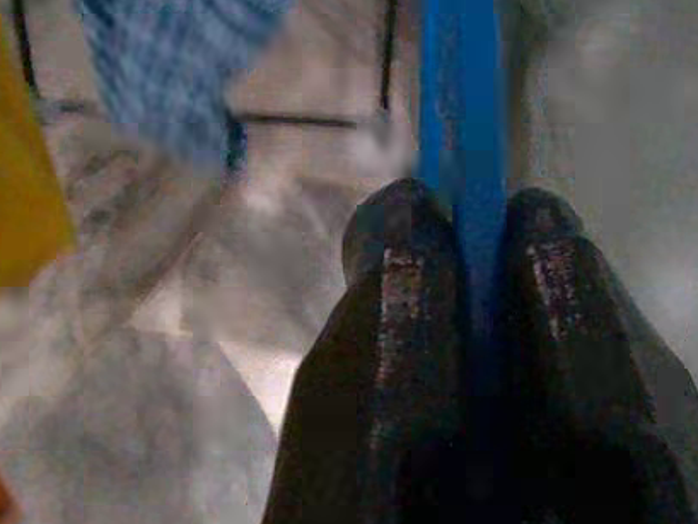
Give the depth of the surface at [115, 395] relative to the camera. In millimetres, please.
851 mm.
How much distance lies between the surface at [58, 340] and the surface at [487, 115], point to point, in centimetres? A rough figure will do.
90 cm.
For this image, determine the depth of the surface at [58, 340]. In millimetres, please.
891 mm.
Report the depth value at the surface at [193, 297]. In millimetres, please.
936 mm.
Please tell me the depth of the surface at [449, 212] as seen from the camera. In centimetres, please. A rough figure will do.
9 cm.
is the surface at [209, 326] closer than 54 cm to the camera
No.
